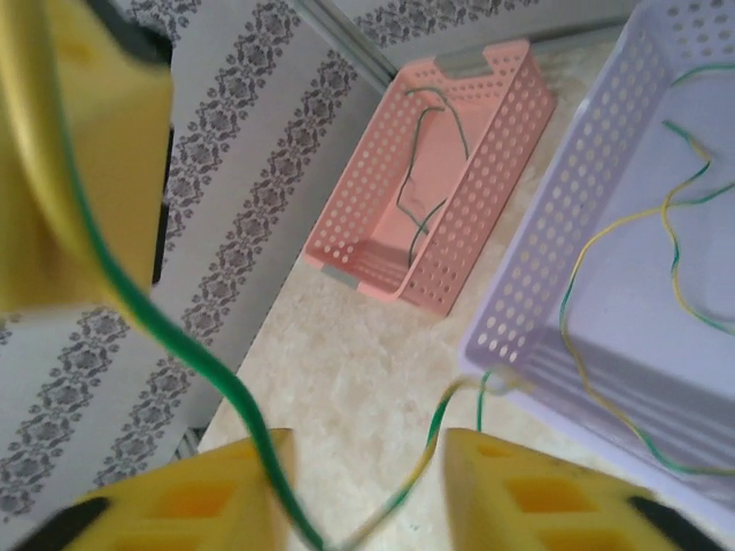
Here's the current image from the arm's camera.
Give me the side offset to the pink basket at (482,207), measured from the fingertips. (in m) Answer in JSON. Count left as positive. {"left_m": -0.119}
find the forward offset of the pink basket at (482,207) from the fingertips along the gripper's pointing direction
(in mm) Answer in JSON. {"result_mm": 379}
